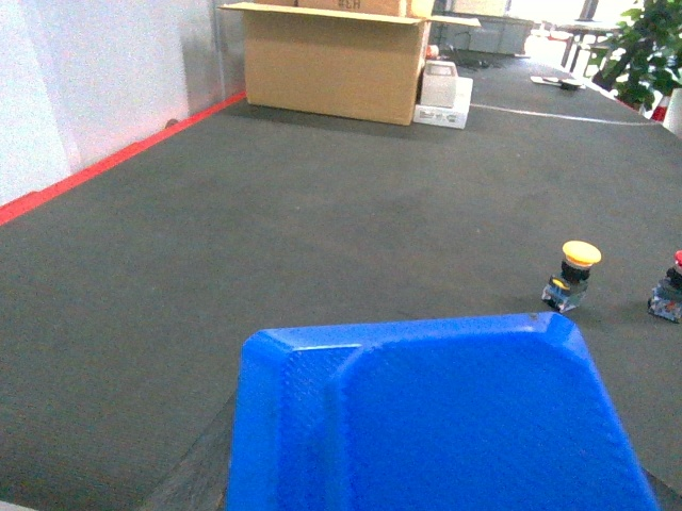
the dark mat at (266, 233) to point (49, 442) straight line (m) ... 0.362
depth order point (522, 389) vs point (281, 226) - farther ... point (281, 226)
